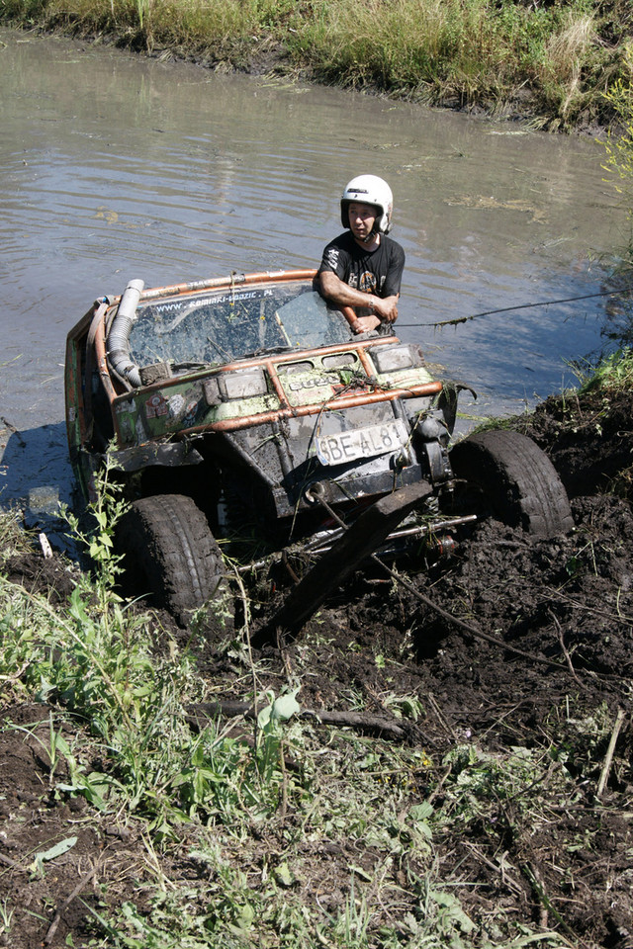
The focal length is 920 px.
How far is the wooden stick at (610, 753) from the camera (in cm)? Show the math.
Endpoints: (622, 708), (598, 799)
Actual size ≈ 36.9 cm
Apparent size = sqrt((622 - 598)^2 + (799 - 708)^2) = 94 px
Depth = focal length * actual size / apparent size = 920 * 36.9 / 94 = 361.1 cm
